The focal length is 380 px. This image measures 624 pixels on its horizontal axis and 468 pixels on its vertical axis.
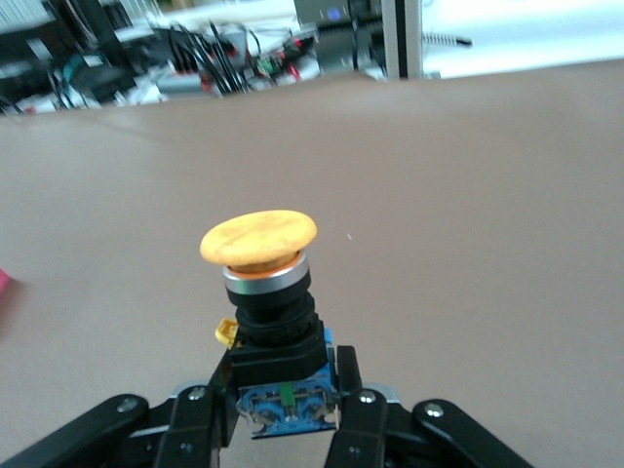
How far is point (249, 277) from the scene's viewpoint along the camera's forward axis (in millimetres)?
115

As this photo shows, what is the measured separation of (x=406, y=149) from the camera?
0.371 metres

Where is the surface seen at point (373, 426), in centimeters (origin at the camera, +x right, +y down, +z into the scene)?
(1.5, 4.9, 9.8)

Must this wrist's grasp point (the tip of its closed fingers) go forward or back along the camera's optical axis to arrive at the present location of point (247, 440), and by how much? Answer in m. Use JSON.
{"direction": "forward", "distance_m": 0.038}

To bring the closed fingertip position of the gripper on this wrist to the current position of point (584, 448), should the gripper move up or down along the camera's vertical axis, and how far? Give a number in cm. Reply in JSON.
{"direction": "down", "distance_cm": 3.2}

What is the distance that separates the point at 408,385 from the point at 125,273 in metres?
0.251

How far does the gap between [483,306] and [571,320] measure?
47 millimetres

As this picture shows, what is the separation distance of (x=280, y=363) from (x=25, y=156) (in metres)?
0.654

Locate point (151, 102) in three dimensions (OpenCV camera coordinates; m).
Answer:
(-0.279, -0.231, 0.640)

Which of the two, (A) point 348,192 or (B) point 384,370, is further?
(A) point 348,192

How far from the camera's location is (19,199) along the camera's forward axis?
0.476 m

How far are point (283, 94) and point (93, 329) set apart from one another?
1.290ft

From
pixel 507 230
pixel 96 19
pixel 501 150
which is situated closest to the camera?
pixel 507 230

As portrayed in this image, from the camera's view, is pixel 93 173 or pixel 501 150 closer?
pixel 501 150

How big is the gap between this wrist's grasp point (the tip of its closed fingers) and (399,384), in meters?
0.073

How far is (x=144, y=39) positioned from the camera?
83.7 cm

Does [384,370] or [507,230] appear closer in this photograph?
[384,370]

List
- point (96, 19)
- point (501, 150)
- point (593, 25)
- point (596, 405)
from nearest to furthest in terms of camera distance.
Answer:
point (596, 405) → point (501, 150) → point (593, 25) → point (96, 19)

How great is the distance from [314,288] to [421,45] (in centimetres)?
34.0

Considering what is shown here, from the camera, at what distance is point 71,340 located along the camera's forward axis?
282 mm

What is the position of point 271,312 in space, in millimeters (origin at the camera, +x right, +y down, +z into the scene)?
(-14, 24, 121)

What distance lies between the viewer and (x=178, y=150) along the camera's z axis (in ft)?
1.570

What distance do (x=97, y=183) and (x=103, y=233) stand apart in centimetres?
11.6

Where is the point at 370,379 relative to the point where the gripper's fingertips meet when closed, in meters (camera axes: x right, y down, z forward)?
(0.041, 0.017, 0.048)

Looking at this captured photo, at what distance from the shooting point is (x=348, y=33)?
54.5 centimetres

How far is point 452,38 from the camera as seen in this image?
1.868ft

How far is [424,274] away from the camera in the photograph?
25.7 cm
